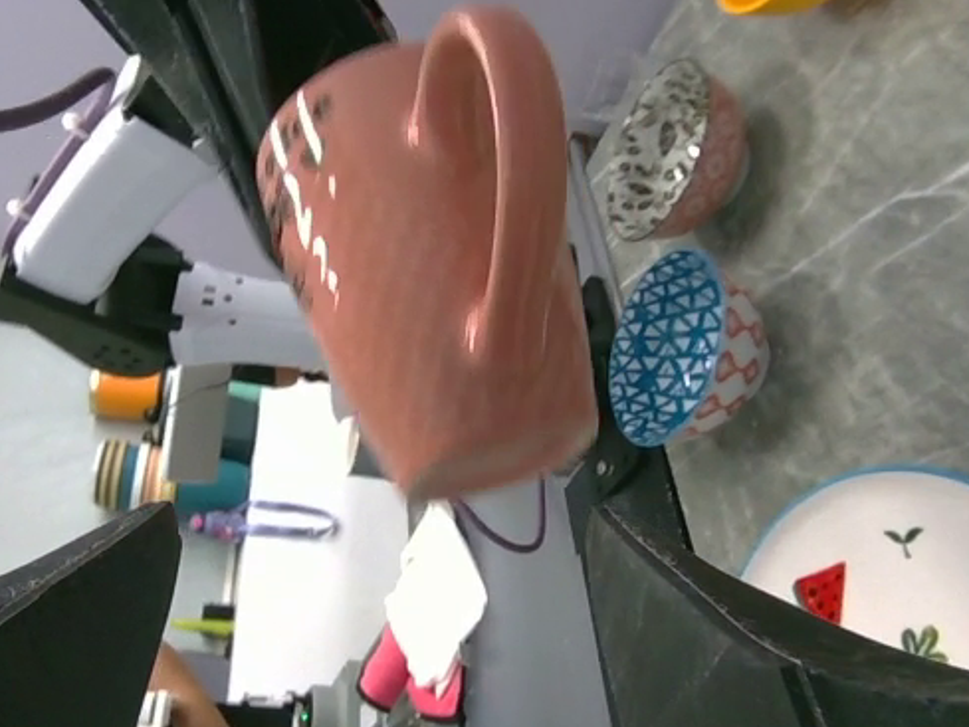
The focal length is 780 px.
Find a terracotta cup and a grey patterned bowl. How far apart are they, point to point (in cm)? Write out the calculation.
Terracotta cup: pixel (413, 171), depth ≈ 15.6 cm
Grey patterned bowl: pixel (645, 181), depth ≈ 55.9 cm
Gap in the image plane ≈ 20.9 cm
Depth gap = 55.9 − 15.6 = 40.3 cm
Straight-line distance = √(gap in the image plane² + depth gap²) = √(20.9² + 40.3²) = 45.4 cm
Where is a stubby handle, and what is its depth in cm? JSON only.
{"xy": [492, 42], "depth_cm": 13.9}
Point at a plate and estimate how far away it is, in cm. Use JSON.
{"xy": [904, 557], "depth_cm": 33.4}
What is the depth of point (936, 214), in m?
0.358
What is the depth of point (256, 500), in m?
2.784
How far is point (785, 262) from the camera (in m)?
0.453
